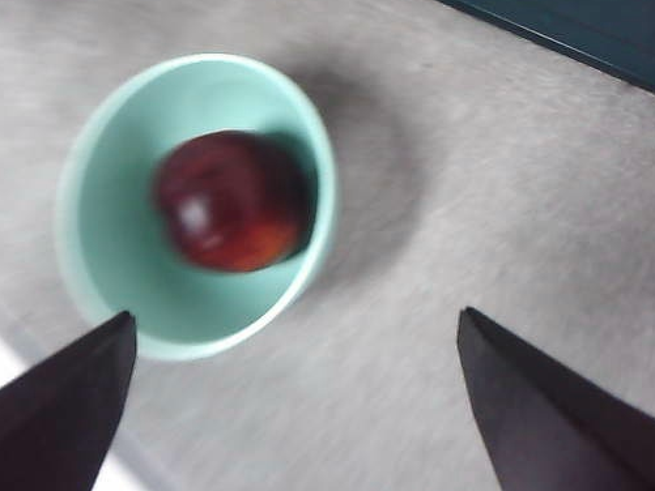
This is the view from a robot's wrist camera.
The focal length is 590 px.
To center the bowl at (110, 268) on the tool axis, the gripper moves 8.4 centimeters to the left and 5.7 centimeters down.
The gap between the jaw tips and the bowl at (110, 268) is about 16.4 centimeters.
